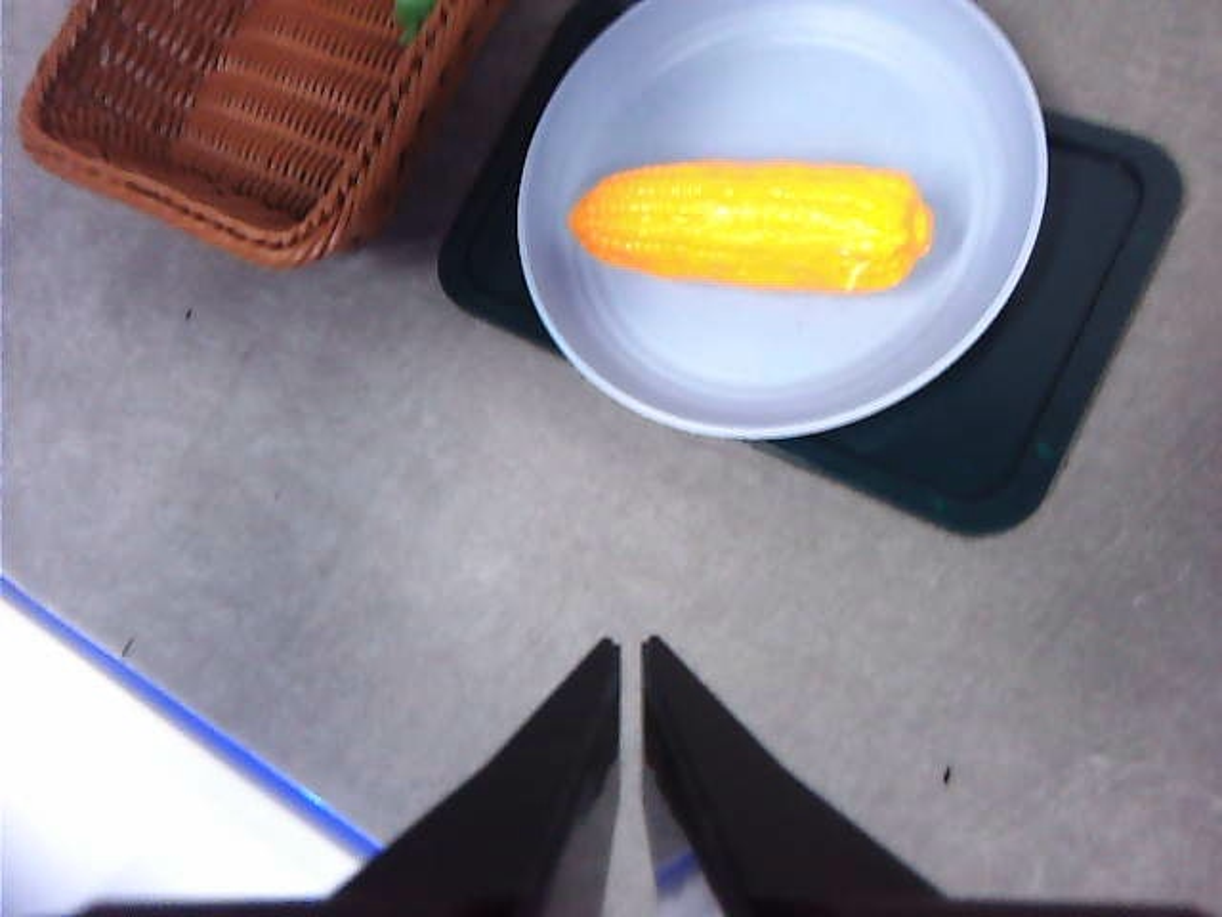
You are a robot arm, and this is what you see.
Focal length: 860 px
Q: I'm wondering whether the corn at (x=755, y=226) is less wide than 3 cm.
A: no
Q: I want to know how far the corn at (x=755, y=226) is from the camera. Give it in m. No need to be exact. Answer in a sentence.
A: From the viewpoint of this photo, the corn at (x=755, y=226) is 0.31 m away.
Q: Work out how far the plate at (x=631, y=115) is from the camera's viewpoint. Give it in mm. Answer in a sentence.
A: The range from the camera to the plate at (x=631, y=115) is 369 mm.
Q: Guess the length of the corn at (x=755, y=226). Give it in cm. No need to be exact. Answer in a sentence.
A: The object referred to as the corn at (x=755, y=226) is roughly 14 cm long.
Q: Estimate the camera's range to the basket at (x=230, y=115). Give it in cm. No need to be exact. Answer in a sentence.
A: Looking through the camera, the basket at (x=230, y=115) is about 43 cm away.
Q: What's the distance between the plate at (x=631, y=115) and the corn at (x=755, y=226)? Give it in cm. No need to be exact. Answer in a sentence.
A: A straight line from the plate at (x=631, y=115) to the corn at (x=755, y=226) would be 10 cm long.
